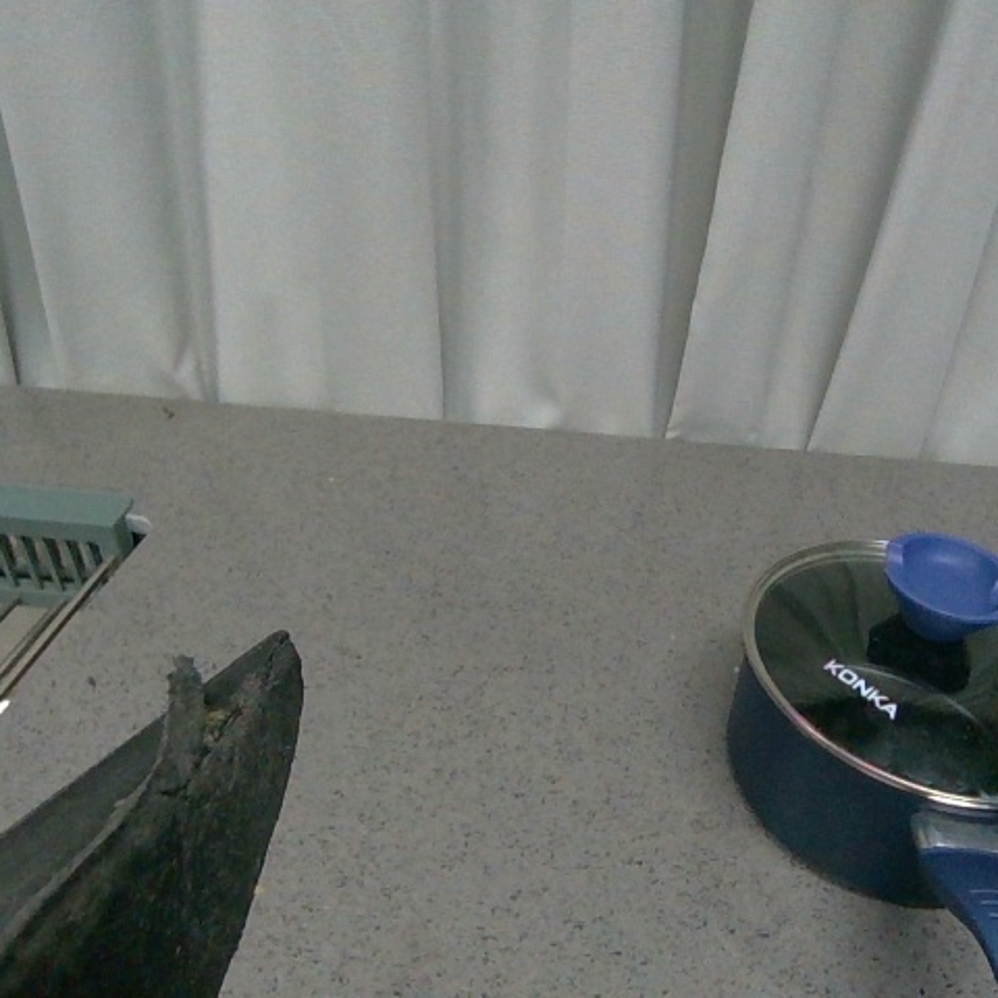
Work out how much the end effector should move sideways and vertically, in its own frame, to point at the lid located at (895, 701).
13.3 cm right, then 18.2 cm down

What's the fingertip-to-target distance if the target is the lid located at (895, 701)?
29.4 cm

